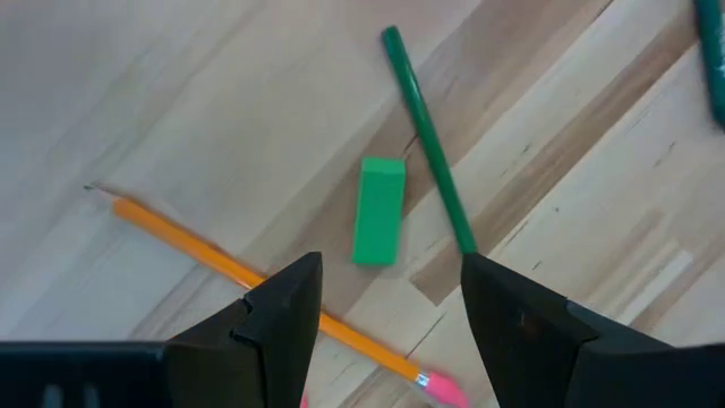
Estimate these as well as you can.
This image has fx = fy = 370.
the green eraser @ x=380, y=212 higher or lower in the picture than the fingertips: higher
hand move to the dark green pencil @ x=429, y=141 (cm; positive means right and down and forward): (+1.9, -2.6, +7.2)
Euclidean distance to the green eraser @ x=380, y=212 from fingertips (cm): 6.0
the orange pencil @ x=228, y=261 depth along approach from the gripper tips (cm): 5.2
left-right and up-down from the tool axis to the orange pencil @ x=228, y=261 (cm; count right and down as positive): (-7.3, +2.5)
